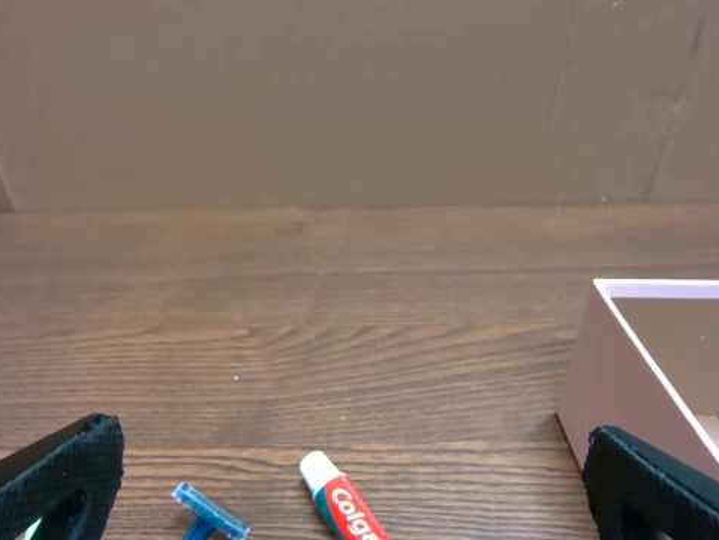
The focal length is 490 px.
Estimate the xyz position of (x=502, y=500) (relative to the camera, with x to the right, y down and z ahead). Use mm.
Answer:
(78, 125, 264)

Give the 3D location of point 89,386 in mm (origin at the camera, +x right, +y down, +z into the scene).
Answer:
(-192, 82, 340)

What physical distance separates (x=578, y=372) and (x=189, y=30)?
48.1cm

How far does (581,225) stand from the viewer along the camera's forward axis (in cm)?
56.0

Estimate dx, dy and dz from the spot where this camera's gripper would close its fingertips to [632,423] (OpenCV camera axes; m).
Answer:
(0.127, 0.036, 0.127)

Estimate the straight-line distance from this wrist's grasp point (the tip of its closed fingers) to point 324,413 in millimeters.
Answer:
232

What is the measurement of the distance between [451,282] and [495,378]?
12.8cm

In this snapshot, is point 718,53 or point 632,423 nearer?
point 632,423

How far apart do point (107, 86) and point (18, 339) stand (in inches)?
11.42

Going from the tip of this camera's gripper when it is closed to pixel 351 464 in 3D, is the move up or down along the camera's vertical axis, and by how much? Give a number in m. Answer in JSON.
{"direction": "down", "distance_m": 0.080}

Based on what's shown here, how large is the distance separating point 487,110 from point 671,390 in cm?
42.2

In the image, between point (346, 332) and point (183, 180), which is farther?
point (183, 180)

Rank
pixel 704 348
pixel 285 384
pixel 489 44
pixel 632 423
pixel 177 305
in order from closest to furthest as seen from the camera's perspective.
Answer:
pixel 632 423
pixel 704 348
pixel 285 384
pixel 177 305
pixel 489 44

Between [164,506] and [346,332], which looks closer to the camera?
[164,506]

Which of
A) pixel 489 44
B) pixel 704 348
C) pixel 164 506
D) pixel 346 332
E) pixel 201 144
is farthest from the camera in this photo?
pixel 201 144

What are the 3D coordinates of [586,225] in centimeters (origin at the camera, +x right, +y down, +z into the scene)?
(26.0, -5.1, 55.9)

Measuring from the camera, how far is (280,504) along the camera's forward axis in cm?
26.2

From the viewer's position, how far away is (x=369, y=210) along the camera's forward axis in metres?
0.598

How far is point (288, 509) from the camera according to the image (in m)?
0.260

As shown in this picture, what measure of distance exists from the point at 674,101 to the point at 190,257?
0.563 m

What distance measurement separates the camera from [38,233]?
557 mm

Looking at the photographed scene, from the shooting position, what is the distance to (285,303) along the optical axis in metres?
0.428

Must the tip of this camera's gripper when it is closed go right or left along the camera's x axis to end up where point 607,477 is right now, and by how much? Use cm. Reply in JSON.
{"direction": "right", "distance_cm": 4.8}

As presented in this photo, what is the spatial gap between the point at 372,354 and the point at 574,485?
158 mm

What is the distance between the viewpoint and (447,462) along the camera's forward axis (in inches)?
11.23

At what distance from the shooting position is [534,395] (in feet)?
1.088

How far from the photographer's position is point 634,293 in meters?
0.264
